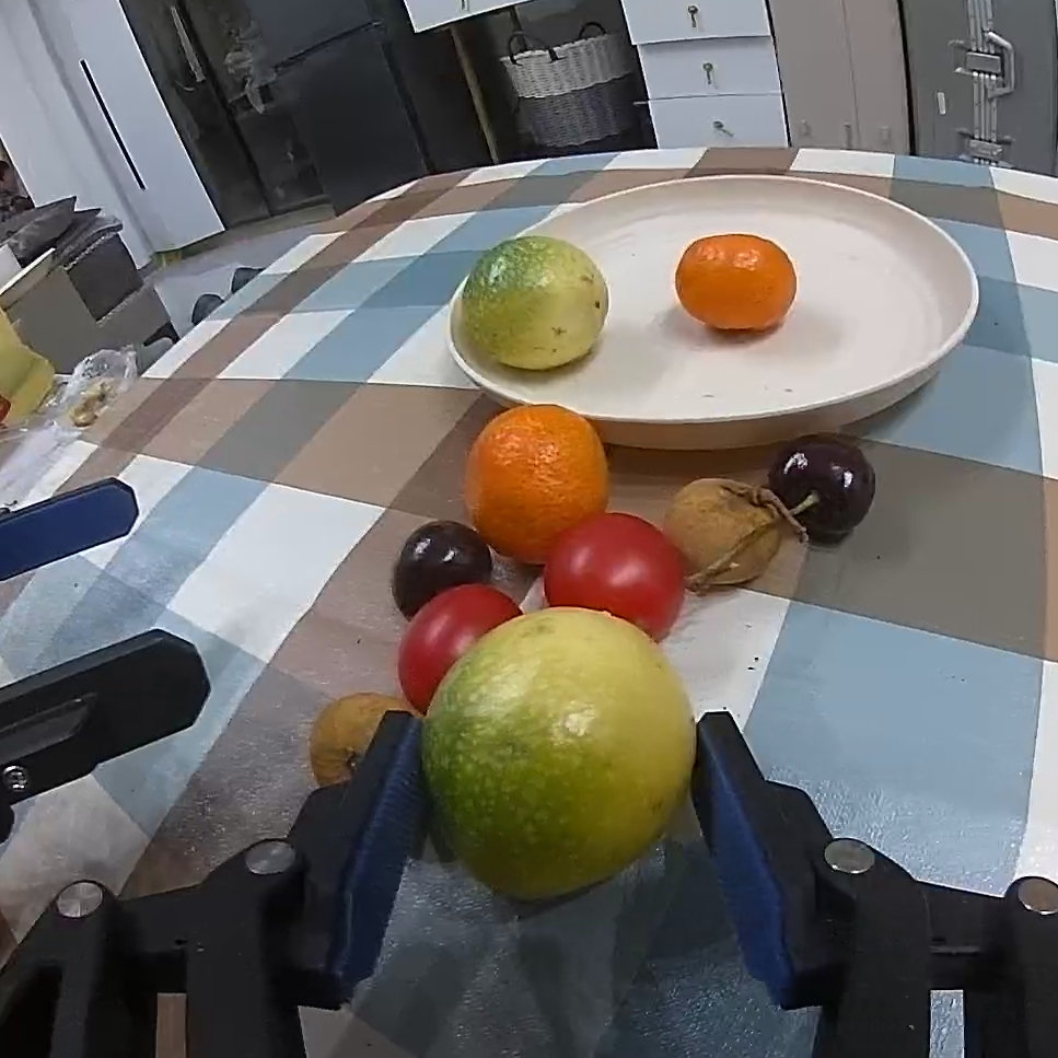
A time-of-flight sensor at the camera times light round trips. Which gives the shorter round trip: the small brown fruit at (339,739) or the green-yellow fruit at (534,304)?
=> The small brown fruit.
Towing the big yellow-green fruit at (558,739) and the green-yellow fruit at (534,304) away from the lens together, is the big yellow-green fruit at (558,739) the trailing one?
=> Yes.
Wiping the photo from its left edge toward its right edge, which gets reached sooner, the big yellow-green fruit at (558,739) or the small brown fruit at (339,739)?
=> The small brown fruit.
Turn the image a quarter turn counterclockwise. Which of the green-yellow fruit at (534,304) or the small brown fruit at (339,739) would then be further right?
=> The small brown fruit.
After a left-right flip of the image, is the small brown fruit at (339,739) to the right or left of the big yellow-green fruit at (558,739)?
=> Right.
